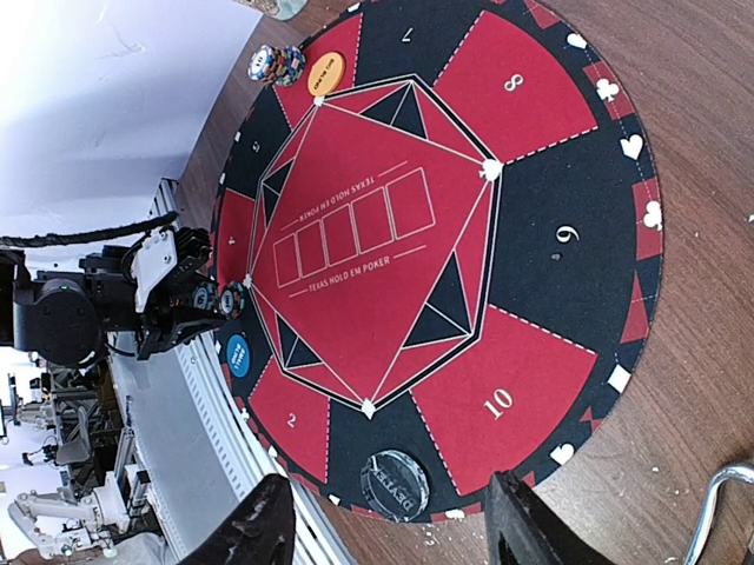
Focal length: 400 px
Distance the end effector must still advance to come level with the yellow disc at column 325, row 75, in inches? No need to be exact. about 13 in
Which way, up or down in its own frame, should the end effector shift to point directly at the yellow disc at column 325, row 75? up
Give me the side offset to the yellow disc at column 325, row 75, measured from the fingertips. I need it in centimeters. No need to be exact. 6 cm to the left
